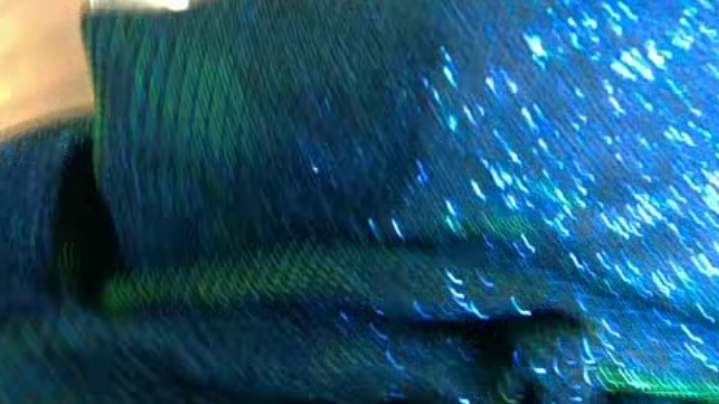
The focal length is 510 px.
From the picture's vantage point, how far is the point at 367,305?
78 mm

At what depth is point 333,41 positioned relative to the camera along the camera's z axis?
8.7 centimetres

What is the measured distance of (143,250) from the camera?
84 mm

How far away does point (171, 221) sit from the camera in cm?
8.3

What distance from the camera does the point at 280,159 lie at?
3.29 inches

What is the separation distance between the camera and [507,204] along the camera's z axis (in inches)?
3.19

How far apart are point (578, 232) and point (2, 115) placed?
0.173 m

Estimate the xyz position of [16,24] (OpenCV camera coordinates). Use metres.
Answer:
(-0.101, -0.052, 0.152)

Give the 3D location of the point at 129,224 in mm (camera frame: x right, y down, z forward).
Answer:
(-37, 4, 83)

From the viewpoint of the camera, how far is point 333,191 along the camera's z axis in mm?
83

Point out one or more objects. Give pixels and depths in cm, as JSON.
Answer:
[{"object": "blue garment", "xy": [539, 153], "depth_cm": 8.2}]

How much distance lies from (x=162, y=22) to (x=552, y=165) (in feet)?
0.231

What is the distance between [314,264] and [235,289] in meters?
0.013

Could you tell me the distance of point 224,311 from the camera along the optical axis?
79mm

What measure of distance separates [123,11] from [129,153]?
25 millimetres
